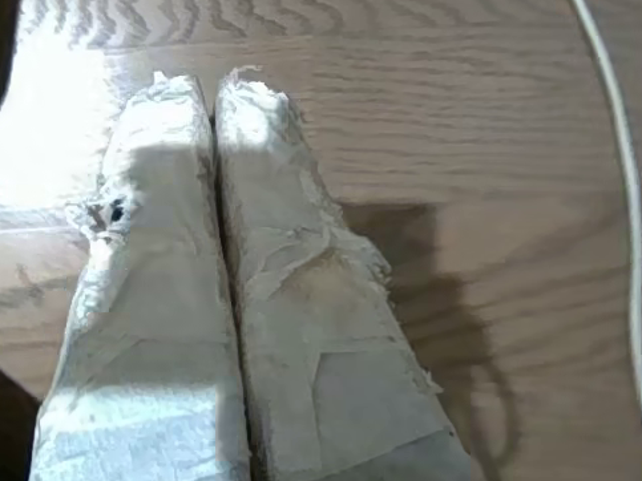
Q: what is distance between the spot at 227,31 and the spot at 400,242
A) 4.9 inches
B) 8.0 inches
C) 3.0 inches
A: B
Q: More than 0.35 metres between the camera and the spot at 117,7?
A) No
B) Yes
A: B
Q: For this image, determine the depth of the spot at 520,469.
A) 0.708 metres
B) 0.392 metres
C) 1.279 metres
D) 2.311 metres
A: A
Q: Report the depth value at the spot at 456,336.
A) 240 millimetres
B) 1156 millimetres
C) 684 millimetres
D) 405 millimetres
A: C
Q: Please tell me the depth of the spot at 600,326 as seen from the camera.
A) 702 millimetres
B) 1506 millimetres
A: A
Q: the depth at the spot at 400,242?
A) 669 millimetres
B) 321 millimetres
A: A
